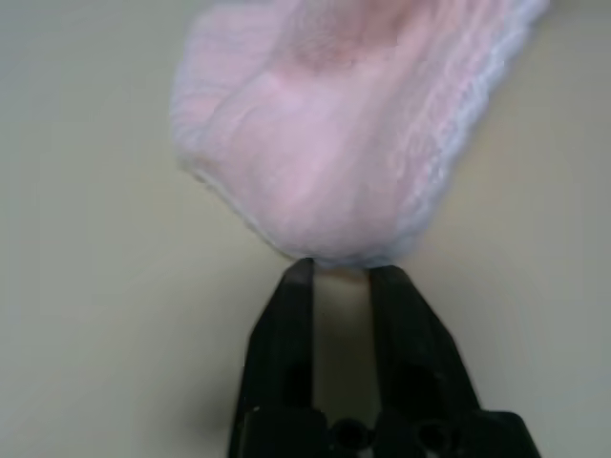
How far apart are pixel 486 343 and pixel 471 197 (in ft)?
0.167

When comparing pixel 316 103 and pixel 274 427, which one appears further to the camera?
pixel 316 103

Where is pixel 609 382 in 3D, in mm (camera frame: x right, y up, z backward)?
(82, -40, -101)

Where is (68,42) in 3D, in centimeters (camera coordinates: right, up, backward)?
(-14.8, 12.0, -23.2)

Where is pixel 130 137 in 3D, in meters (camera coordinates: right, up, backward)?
(-0.085, 0.047, -0.181)

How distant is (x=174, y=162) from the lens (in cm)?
16.8

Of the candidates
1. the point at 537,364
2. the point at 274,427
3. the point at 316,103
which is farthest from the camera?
the point at 316,103

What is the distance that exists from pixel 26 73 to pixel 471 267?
0.260 m

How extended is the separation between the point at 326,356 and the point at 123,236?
0.308ft

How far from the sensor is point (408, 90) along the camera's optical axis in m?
0.135

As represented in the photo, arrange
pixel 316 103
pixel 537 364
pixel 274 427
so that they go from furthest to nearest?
1. pixel 316 103
2. pixel 537 364
3. pixel 274 427

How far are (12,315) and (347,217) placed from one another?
0.424ft

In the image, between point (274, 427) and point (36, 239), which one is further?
point (36, 239)

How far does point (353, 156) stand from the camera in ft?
0.439

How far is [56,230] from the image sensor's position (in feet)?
0.517

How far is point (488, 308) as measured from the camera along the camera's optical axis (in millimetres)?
113

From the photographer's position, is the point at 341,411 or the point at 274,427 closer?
the point at 274,427

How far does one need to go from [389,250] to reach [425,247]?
0.049ft

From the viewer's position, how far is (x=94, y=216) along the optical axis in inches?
6.26

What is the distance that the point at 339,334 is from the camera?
127mm

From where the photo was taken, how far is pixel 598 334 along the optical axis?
0.107 metres

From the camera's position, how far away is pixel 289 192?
0.442 ft

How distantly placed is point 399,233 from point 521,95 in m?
0.095
